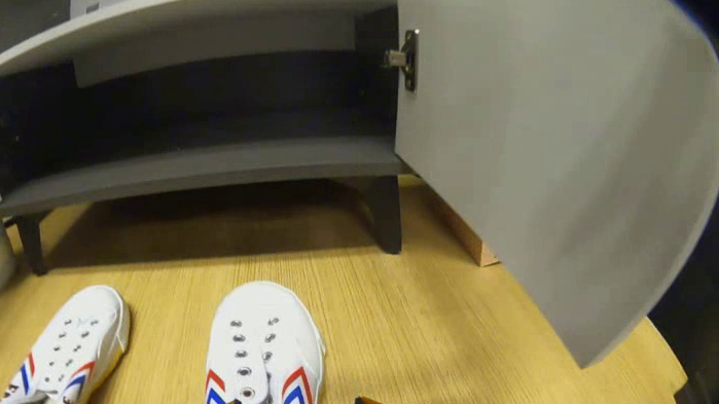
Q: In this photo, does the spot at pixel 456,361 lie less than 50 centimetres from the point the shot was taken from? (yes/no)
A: Yes
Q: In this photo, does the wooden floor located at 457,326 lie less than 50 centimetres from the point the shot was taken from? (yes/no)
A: Yes
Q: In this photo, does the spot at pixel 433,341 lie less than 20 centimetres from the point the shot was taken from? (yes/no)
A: No
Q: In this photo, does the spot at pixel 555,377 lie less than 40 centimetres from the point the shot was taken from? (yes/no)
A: Yes
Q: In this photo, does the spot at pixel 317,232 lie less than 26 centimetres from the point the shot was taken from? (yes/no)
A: No
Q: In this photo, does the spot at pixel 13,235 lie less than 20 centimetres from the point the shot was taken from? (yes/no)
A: No
